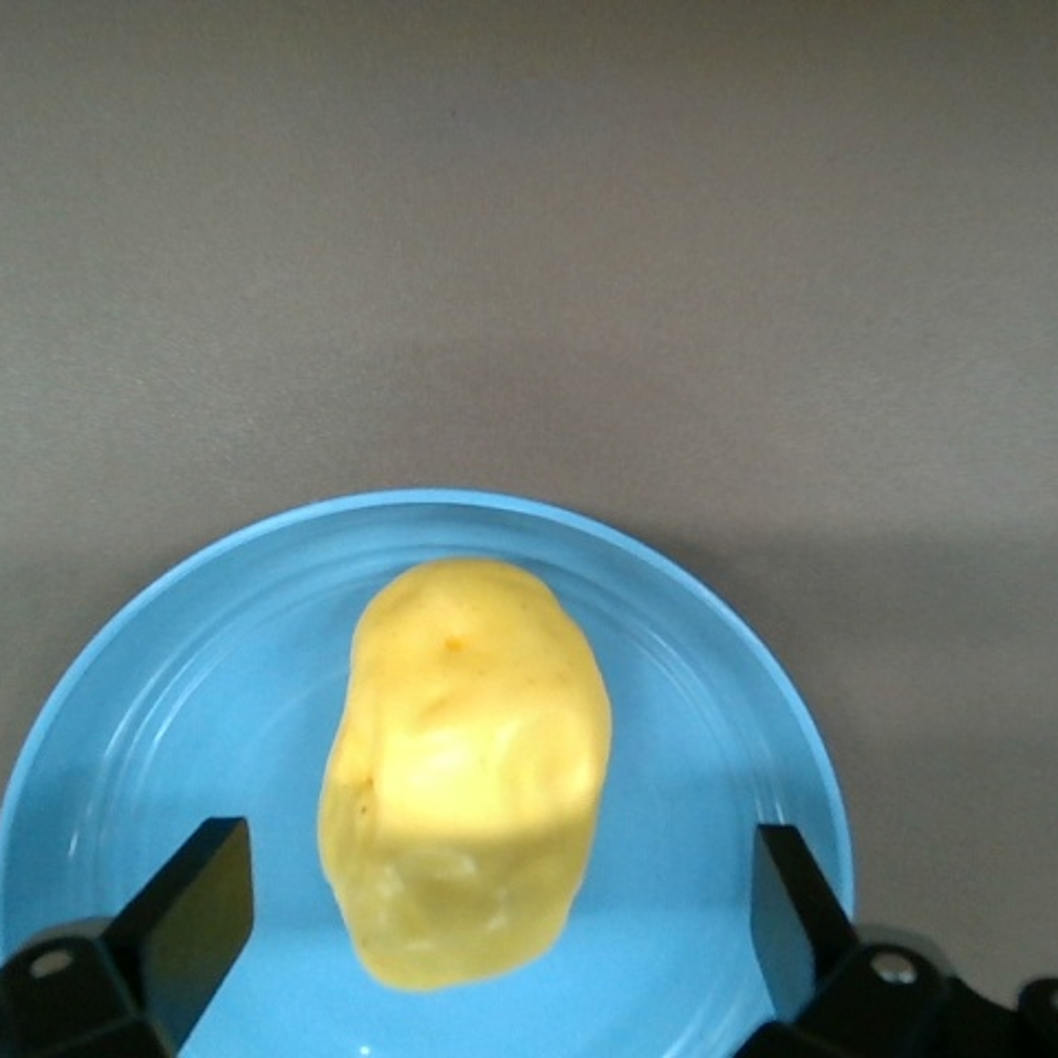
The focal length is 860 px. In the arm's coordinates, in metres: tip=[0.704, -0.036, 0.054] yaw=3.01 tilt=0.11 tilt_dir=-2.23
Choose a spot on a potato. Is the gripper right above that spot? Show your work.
Potato: pixel (468, 759)
Where the gripper would land: (509, 832)
Gap right in the picture ≈ -0.007 m
Gap up in the picture ≈ 0.015 m
Picture right, in the arm's axes = (cos(yaw), sin(yaw)) = (cos(3.01), sin(3.01)) = (-0.991, 0.131)
Picture up, in the arm's axes = (-sin(yaw), cos(yaw)) = (-0.131, -0.991)
Move = gap right · picture right + gap up · picture up = -0.007 · (-0.991, 0.131) + 0.015 · (-0.131, -0.991) = (0.005, -0.016) m
New position = tip + move = (0.704, -0.036) + (0.005, -0.016) = (0.709, -0.052) m
Length of the move = √(0.005² + (-0.016)²) = 0.017 m
Lined up (within 0.02 m)? 0.017 < 0.02, so yes
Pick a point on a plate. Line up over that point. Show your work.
Plate: pixel (195, 710)
Where the gripper would land: (509, 832)
Gap right in the picture ≈ -0.076 m
Gap up in the picture ≈ 0.016 m
Picture right, in the arm's axes = (cos(yaw), sin(yaw)) = (cos(3.01), sin(3.01)) = (-0.991, 0.131)
Picture up, in the arm's axes = (-sin(yaw), cos(yaw)) = (-0.131, -0.991)
Move = gap right · picture right + gap up · picture up = -0.076 · (-0.991, 0.131) + 0.016 · (-0.131, -0.991) = (0.073, -0.026) m
New position = tip + move = (0.704, -0.036) + (0.073, -0.026) = (0.777, -0.062) m
Length of the move = √(0.073² + (-0.026)²) = 0.077 m
Lined up to begin with (within 0.02 m)? 0.077 ≥ 0.02, so no
